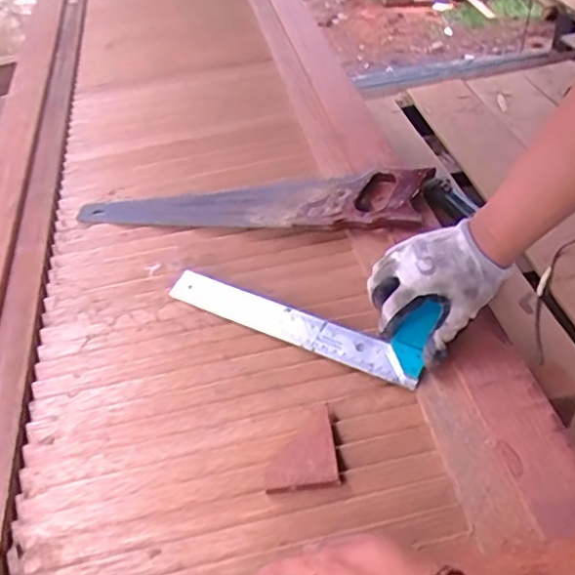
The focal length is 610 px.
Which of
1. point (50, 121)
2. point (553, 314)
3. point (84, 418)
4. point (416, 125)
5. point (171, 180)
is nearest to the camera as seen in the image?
point (84, 418)

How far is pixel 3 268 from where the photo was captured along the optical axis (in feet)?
2.405

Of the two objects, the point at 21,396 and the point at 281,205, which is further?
the point at 281,205

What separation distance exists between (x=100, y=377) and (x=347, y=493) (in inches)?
11.15

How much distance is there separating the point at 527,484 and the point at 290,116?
68.1 centimetres

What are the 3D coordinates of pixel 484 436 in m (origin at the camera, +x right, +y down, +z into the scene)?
(0.172, 0.130, 0.530)

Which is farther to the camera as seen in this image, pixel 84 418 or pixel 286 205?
pixel 286 205

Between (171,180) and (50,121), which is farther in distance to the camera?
(50,121)

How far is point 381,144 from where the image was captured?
0.887 metres

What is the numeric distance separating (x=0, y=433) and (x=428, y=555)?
16.01 inches

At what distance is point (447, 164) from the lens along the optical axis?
1749 mm

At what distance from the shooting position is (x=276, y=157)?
88.7cm

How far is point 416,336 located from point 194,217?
348 millimetres

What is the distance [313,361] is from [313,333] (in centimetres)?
3.0

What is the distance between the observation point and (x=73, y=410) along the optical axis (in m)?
0.607

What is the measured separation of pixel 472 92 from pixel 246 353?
1573 mm

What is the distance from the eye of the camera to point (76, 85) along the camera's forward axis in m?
1.098

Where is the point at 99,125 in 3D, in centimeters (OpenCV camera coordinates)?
(-30.5, -26.2, 98.3)

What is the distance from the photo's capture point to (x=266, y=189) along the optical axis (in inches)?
32.36

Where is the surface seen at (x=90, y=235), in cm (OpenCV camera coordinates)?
(-25.7, -6.8, 79.5)

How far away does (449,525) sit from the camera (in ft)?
1.629

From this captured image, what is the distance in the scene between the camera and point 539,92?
191.2cm

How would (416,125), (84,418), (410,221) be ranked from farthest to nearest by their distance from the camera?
(416,125) > (410,221) > (84,418)
